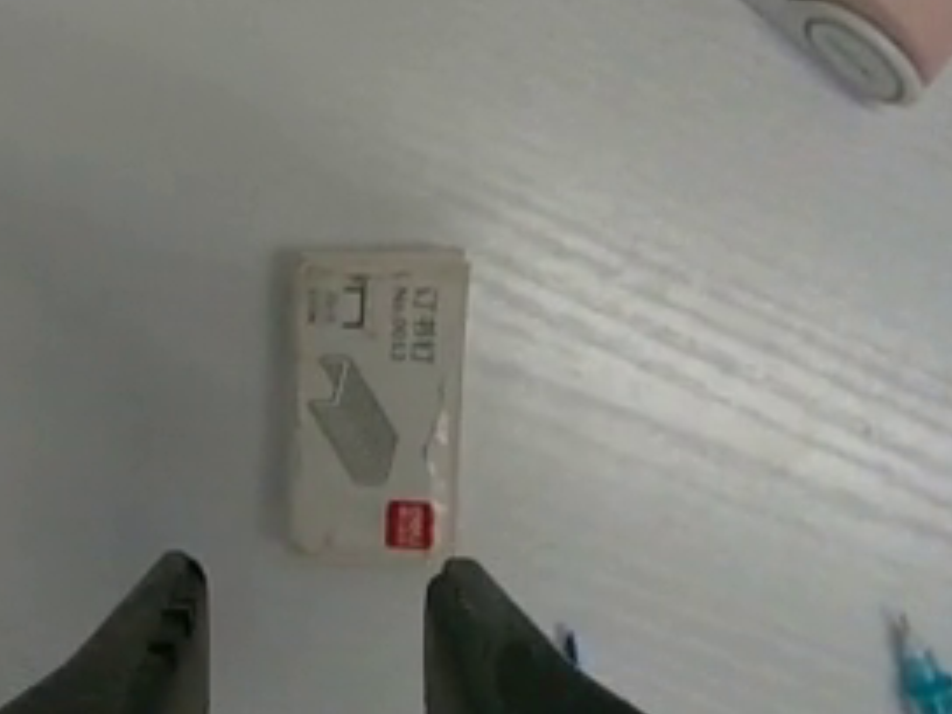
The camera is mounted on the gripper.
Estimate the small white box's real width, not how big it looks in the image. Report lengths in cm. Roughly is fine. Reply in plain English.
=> I'd put it at 3 centimetres.
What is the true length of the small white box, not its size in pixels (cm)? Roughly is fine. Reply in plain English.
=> It's about 5 centimetres long.
